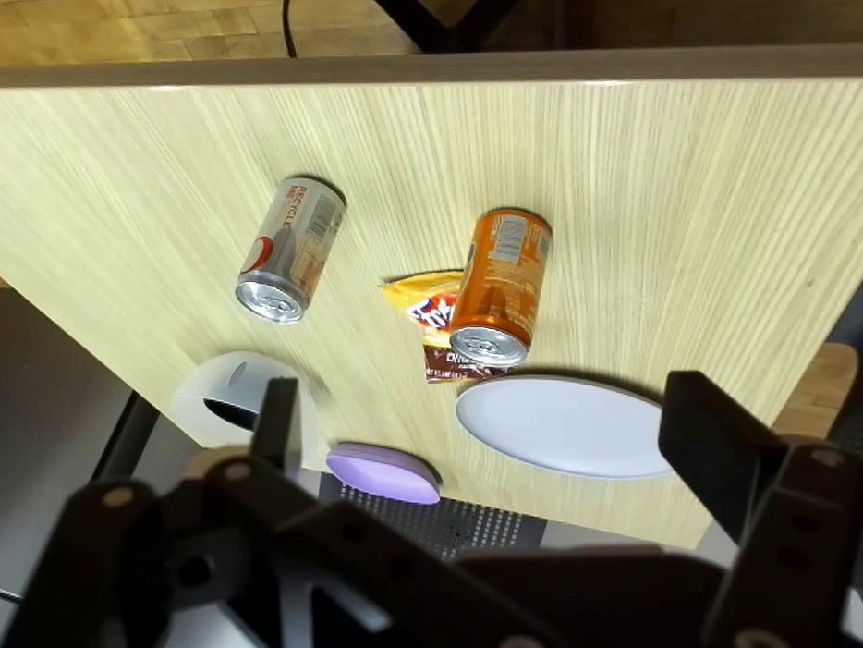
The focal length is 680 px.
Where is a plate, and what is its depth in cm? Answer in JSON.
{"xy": [567, 423], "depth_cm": 74.1}
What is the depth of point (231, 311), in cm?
74.5
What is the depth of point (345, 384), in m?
0.828
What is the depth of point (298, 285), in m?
0.469
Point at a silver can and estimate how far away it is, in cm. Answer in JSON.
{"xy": [293, 243], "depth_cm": 47.2}
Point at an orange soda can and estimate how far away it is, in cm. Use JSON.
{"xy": [493, 317], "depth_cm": 43.5}
